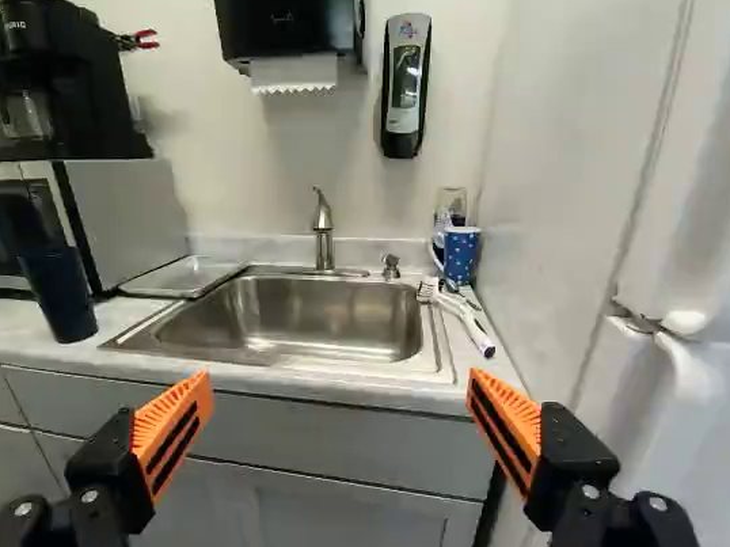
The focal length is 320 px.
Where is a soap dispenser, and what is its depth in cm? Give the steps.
Position in the image: (405, 80)
Endpoints: (382, 84), (427, 86)
Size in the image = sqrt((427 - 382)**2 + (86 - 84)**2) = 45 px
Actual size ~ 10.5 cm
Depth = focal length * actual size / size in the image = 320 * 10.5 / 45 = 74.7 cm
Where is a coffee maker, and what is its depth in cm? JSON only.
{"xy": [60, 67], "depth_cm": 70.1}
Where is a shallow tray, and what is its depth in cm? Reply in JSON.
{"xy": [185, 277], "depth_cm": 96.8}
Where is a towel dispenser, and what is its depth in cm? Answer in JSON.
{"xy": [285, 14], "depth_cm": 64.1}
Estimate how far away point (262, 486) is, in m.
0.596
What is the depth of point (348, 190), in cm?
97.2
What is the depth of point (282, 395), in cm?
50.3
